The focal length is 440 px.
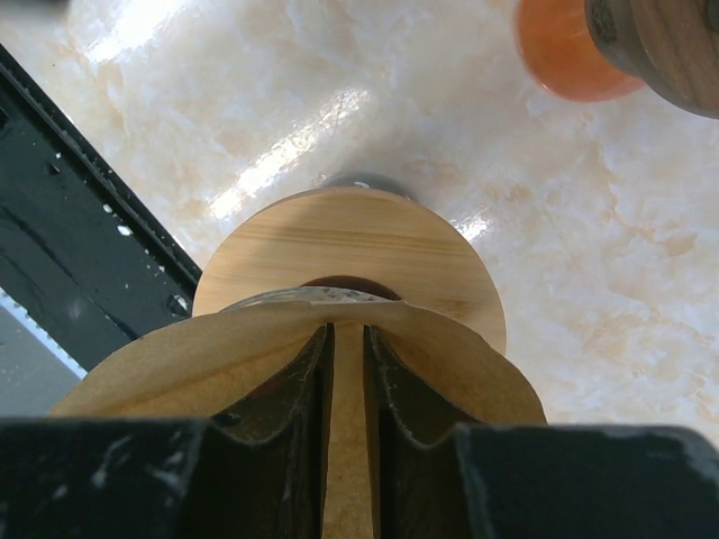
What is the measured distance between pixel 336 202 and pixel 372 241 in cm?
1.8

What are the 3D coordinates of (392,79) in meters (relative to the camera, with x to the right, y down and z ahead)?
(0.020, -0.116, 0.262)

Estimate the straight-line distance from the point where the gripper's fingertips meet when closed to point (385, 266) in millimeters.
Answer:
26

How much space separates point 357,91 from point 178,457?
0.870ft

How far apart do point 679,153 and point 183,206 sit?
12.56 inches

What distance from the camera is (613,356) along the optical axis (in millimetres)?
319

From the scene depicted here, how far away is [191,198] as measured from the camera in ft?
0.98

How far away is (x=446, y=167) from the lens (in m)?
0.28

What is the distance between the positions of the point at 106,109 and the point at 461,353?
0.28 m

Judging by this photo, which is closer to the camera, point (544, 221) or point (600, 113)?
point (600, 113)

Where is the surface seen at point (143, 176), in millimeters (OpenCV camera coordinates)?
(-146, -65, 296)

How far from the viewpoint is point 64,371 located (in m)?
0.35

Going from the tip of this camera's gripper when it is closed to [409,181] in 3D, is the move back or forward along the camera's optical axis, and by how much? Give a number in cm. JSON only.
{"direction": "forward", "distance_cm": 13.5}

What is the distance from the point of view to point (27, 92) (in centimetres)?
28.1

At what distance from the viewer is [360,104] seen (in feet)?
0.88

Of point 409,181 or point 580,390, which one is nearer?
point 409,181

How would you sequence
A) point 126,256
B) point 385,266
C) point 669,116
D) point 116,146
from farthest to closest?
1. point 126,256
2. point 116,146
3. point 669,116
4. point 385,266

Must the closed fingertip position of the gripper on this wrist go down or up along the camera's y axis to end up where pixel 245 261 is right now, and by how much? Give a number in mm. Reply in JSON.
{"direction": "up", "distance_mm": 24}

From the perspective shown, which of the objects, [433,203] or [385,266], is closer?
[385,266]

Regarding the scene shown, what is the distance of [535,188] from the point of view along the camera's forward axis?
28.0 centimetres

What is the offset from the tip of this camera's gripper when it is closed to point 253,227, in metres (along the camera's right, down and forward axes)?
(-0.033, -0.036, 0.004)

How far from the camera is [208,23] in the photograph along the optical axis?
25.8 cm

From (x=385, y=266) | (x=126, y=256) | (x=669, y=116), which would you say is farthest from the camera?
(x=126, y=256)

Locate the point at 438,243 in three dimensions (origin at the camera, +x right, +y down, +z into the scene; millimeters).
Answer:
(27, -10, 151)

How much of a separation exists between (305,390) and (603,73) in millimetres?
233

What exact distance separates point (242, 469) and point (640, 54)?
0.504 ft

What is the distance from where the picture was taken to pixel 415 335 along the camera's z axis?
0.13m
